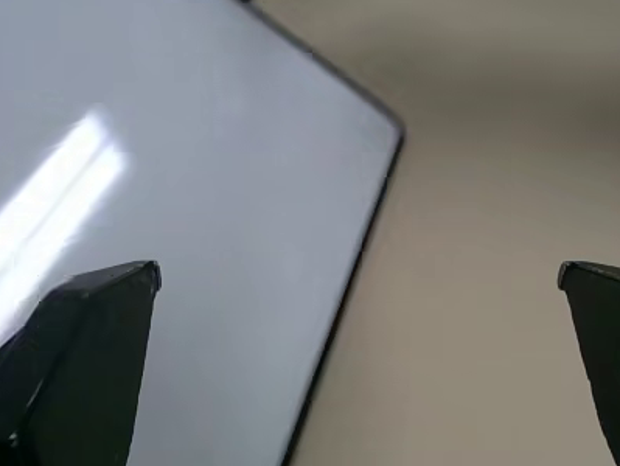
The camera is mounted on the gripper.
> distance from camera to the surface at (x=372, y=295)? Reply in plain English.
261 mm, roughly.
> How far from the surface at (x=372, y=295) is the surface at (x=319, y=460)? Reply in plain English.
About 74 mm.
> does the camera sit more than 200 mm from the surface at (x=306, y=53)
yes
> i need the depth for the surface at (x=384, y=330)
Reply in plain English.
Its depth is about 249 mm.
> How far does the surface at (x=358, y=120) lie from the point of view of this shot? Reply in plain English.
Somewhere near 318 mm.
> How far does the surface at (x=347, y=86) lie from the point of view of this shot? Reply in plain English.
Approximately 327 mm.
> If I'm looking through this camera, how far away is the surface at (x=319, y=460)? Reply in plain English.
The depth is 215 mm.
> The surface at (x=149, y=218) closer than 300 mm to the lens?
yes
